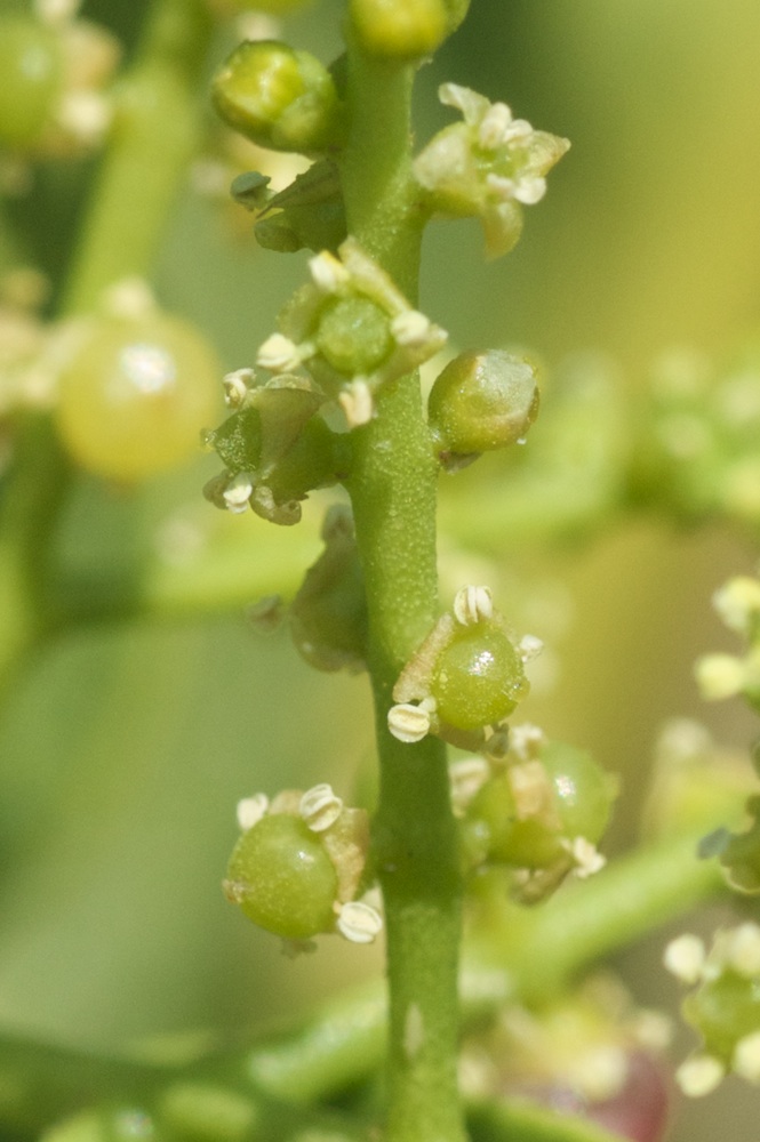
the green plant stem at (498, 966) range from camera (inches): 2.6
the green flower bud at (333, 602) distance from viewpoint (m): 0.048
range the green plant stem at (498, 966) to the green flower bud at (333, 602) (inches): 0.8
